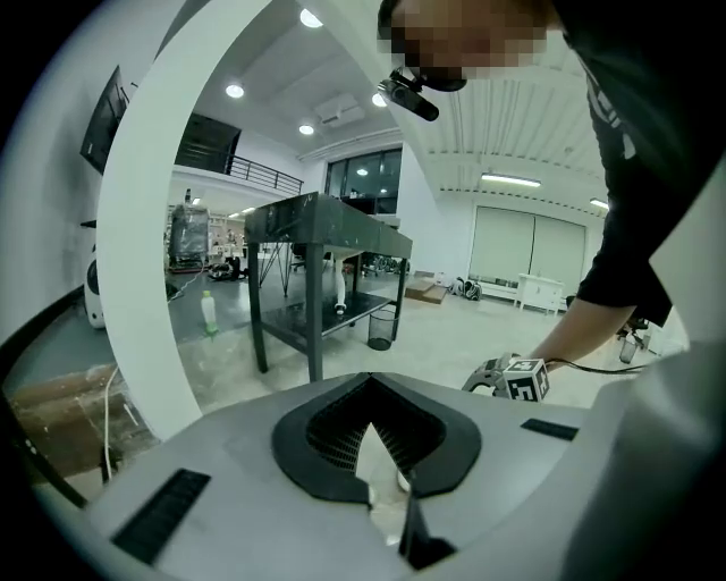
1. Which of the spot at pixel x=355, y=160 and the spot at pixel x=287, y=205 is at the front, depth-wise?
The spot at pixel x=287, y=205.
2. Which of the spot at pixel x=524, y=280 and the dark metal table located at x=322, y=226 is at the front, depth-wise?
The dark metal table located at x=322, y=226.
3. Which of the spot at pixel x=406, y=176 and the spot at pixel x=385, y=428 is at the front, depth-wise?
The spot at pixel x=385, y=428.
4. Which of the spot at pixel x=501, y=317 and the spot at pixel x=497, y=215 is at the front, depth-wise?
The spot at pixel x=501, y=317.
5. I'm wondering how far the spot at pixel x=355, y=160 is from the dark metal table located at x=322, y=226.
Approximately 6.88 m.
